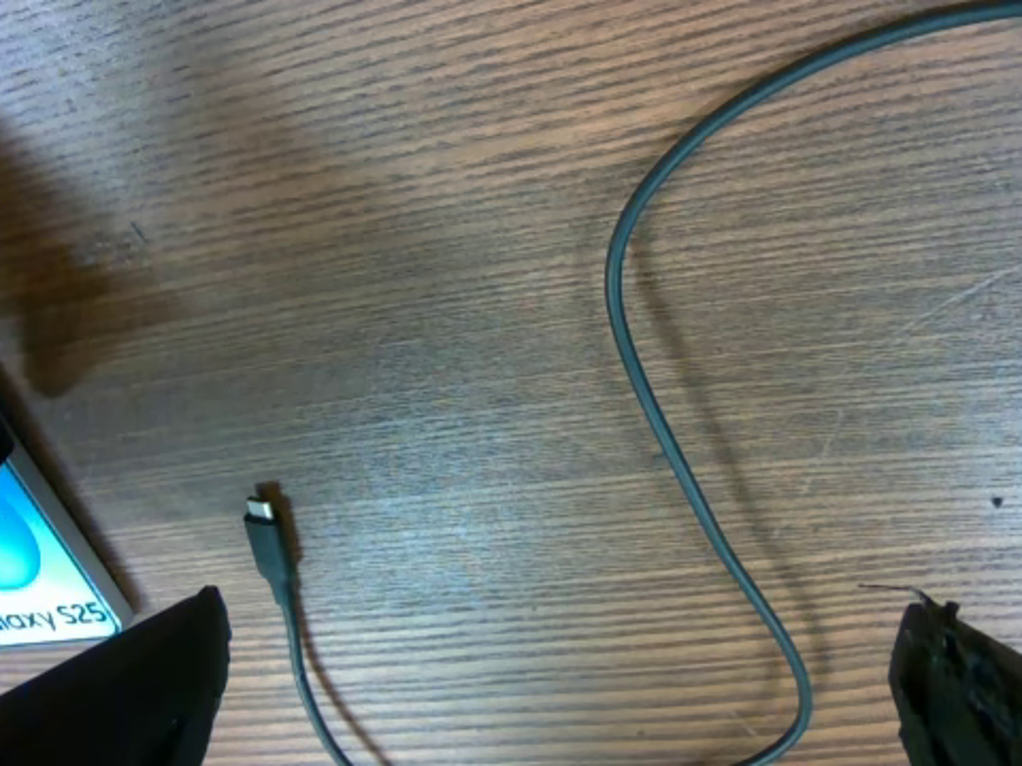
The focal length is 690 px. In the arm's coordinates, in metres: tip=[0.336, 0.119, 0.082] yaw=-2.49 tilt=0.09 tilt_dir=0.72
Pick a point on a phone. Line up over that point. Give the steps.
Phone: pixel (18, 577)
Where the gripper would land: (596, 364)
Offset right in the picture ≈ -0.192 m
Offset up in the picture ≈ -0.087 m
Picture right, in the arm's axes = (cos(yaw), sin(yaw)) = (cos(-2.49), sin(-2.49)) = (-0.795, -0.606)
Picture up, in the arm's axes = (-sin(yaw), cos(yaw)) = (0.606, -0.795)
Move = offset right × picture right + offset up × picture up = -0.192 × (-0.795, -0.606) + (-0.087) × (0.606, -0.795) = (0.100, 0.186) m
Goal = tip + move = (0.336, 0.119) + (0.100, 0.186) = (0.436, 0.305) m
Distance to move = √(0.100² + 0.186²) = 0.211 m
Lined up before the move (within 0.02 m)? 0.211 ≥ 0.02, so no
